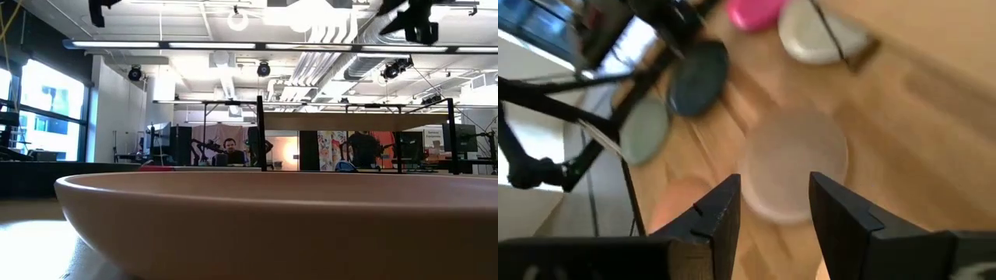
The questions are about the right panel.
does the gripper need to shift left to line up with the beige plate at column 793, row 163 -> no
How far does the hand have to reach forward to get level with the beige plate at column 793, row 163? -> about 27.0 centimeters
